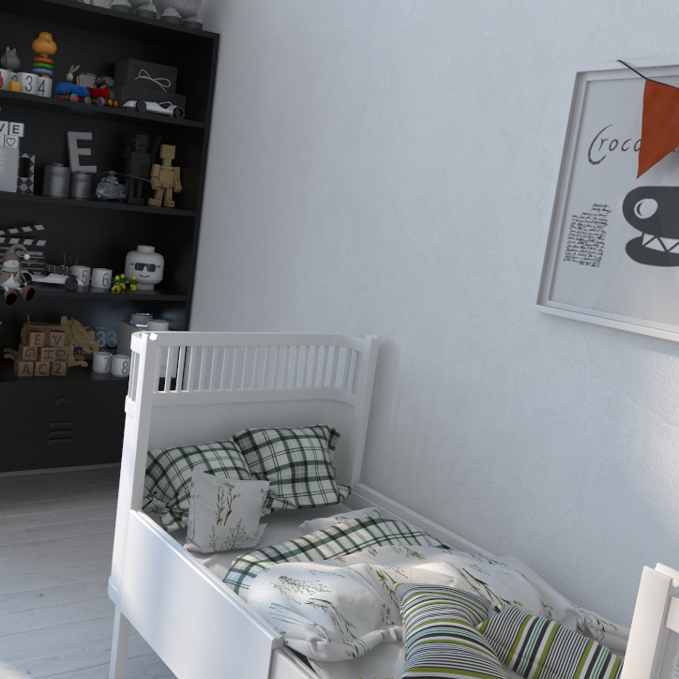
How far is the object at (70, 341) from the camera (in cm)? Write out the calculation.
Edge pixels: (3, 355), (99, 349)
Physical size ≈ 34.6 cm
Size in the image = √((99 − 3)² + (355 − 349)²) = 96 px
Focal length ≈ 830 px
Depth = focal length × physical size ÷ size in the image = 830 × 34.6 ÷ 96 = 299.1 cm
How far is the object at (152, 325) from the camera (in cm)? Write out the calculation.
Edge pixels: (161, 319), (161, 377)
Physical size ≈ 21.7 cm
Size in the image = 377 − 319 = 58 px
Depth = focal length × physical size ÷ size in the image = 830 × 21.7 ÷ 58 = 310.5 cm
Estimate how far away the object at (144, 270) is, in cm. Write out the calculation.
Edge pixels: (144, 244), (144, 289)
Physical size ≈ 16.4 cm
Size in the image = 289 − 244 = 45 px
Depth = focal length × physical size ÷ size in the image = 830 × 16.4 ÷ 45 = 302.5 cm
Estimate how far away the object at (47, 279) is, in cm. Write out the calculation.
Edge pixels: (23, 273), (78, 284)
Physical size ≈ 19.1 cm
Size in the image = √((78 − 23)² + (284 − 273)²) = 56 px
Depth = focal length × physical size ÷ size in the image = 830 × 19.1 ÷ 56 = 283.1 cm
